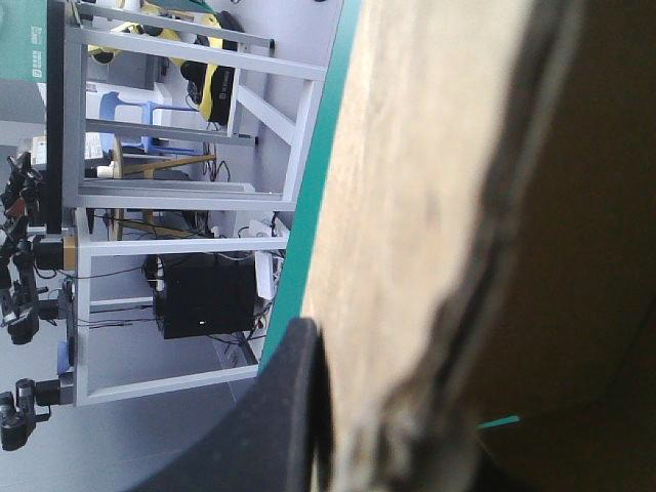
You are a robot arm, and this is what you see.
further back: the point at [83, 312] or the point at [57, 113]: The point at [83, 312].
sensor-to-point at [32, 27] distance: 201 centimetres.
the point at [274, 267] depth (from camera): 276 centimetres.
the point at [29, 421] depth value: 213 centimetres.
lens-to-point at [69, 195] distance: 203 centimetres.
